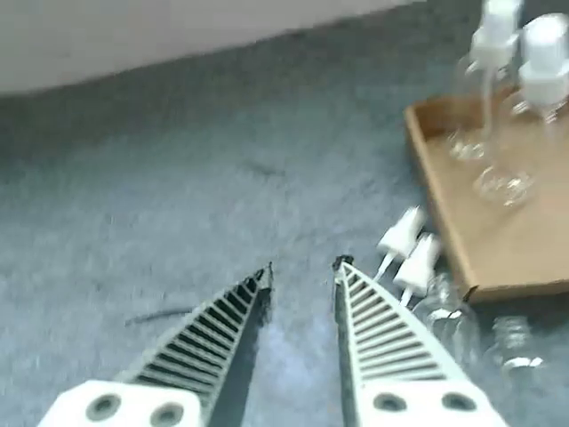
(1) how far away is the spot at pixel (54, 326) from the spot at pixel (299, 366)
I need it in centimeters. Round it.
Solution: 22 cm
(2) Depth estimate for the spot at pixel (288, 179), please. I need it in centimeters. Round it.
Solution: 36 cm
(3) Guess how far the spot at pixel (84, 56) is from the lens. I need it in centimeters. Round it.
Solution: 47 cm
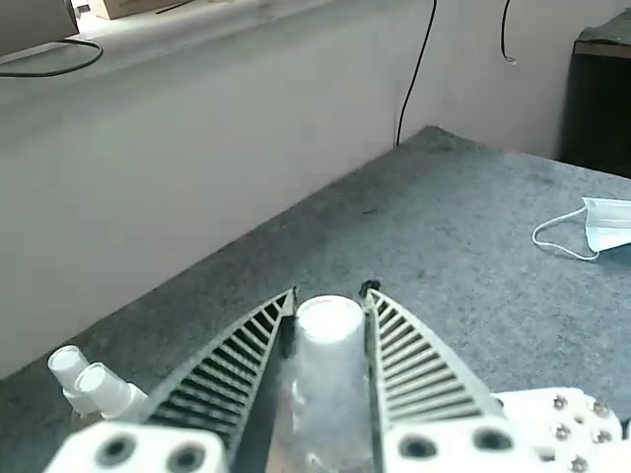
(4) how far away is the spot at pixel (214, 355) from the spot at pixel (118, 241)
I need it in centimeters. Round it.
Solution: 41 cm
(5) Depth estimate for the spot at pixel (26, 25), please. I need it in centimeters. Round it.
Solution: 31 cm
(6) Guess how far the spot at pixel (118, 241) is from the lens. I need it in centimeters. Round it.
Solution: 47 cm
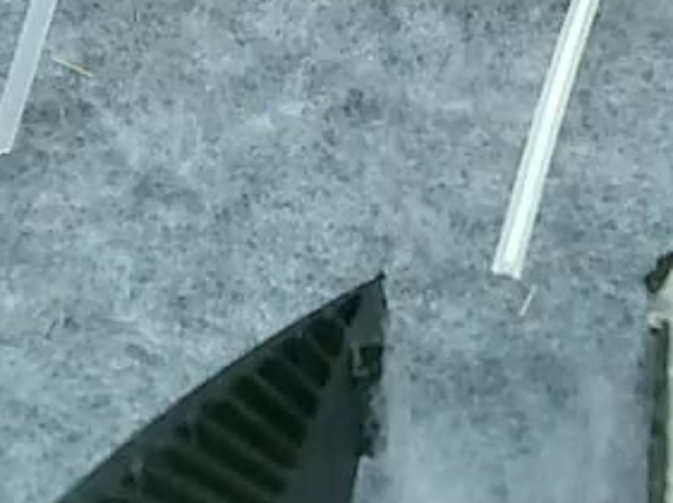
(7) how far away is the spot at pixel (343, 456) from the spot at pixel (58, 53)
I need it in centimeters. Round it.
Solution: 7 cm
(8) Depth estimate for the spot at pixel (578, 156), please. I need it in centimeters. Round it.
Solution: 13 cm
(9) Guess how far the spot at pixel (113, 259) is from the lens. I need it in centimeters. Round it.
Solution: 15 cm
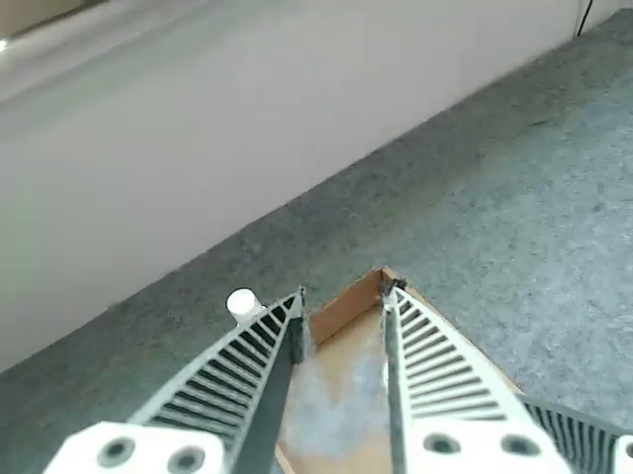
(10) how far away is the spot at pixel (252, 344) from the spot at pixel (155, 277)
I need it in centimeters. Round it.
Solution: 42 cm
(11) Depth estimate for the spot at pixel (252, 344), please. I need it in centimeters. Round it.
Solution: 11 cm
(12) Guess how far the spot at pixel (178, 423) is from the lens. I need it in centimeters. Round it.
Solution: 8 cm
